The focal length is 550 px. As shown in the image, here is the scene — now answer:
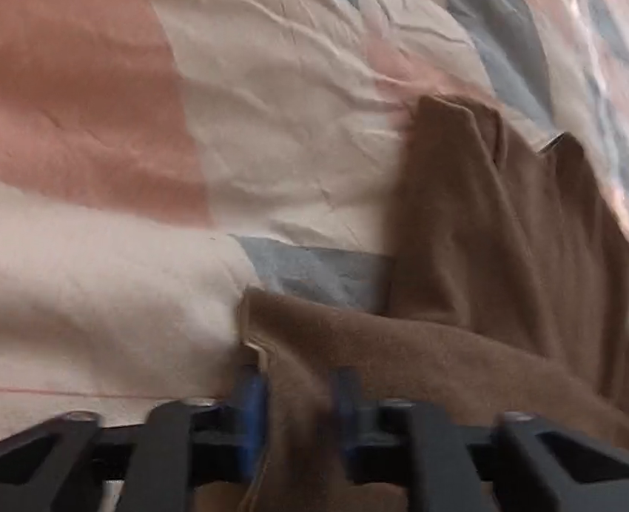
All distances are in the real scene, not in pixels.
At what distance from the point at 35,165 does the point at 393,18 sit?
21.5 cm

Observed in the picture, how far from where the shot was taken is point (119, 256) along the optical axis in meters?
0.14

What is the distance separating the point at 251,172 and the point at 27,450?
125 mm

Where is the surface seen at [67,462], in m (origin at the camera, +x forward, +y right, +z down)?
(0.075, -0.038, 0.032)

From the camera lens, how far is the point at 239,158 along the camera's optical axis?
7.09 inches

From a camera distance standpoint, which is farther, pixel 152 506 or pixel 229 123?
pixel 229 123

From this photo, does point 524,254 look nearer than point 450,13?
Yes

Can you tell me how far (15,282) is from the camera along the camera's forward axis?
11.1 centimetres

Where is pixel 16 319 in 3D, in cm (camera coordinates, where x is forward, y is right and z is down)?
(10.8, -6.5, 1.4)

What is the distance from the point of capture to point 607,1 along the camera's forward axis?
0.74 m

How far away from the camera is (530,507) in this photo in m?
0.07

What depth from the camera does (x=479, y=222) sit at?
0.25 metres

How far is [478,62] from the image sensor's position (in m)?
0.34

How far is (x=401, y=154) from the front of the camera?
26.2 cm

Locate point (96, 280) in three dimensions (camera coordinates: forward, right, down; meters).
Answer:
(0.131, -0.055, 0.006)

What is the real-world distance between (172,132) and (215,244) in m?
0.04

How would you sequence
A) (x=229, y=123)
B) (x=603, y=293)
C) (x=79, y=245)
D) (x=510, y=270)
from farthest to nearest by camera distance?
(x=603, y=293), (x=510, y=270), (x=229, y=123), (x=79, y=245)

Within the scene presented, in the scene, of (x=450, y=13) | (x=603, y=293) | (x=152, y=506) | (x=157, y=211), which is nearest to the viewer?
(x=152, y=506)

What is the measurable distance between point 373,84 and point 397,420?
19.0 centimetres

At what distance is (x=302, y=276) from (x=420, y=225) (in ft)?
0.21

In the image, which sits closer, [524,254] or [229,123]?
[229,123]

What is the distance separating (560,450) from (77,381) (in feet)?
0.34

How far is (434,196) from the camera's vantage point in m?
0.24
